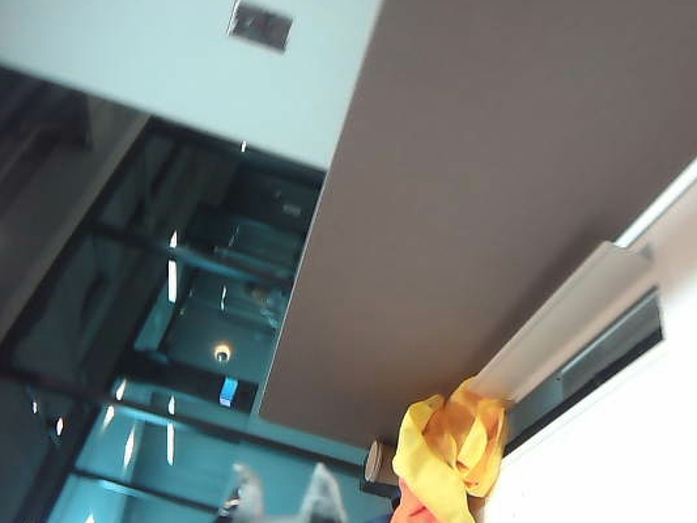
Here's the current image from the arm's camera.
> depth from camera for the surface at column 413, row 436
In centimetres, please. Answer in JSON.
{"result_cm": 86.1}
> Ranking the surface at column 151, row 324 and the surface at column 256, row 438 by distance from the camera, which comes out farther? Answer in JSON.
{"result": "surface at column 151, row 324"}
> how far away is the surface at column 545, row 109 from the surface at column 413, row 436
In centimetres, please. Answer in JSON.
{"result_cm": 51.6}
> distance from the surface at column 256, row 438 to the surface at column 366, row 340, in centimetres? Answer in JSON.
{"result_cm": 259.9}
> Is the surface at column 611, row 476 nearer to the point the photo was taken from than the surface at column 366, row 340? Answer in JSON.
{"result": true}
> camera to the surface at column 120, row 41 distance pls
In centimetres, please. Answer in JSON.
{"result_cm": 210.2}
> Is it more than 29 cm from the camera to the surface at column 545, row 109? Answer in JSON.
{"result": true}
